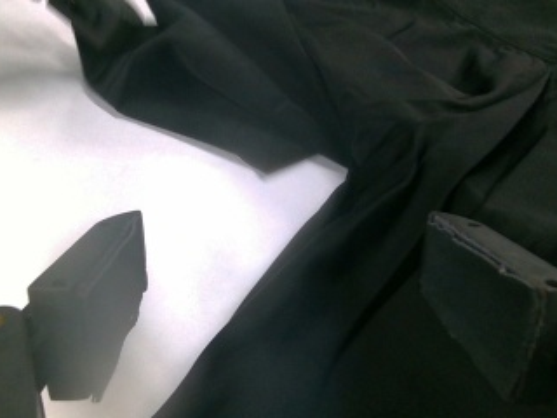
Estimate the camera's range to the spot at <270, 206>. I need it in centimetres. 16.0
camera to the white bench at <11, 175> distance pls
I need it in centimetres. 16.2
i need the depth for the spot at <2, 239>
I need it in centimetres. 14.3
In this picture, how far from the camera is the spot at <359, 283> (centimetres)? 13.6
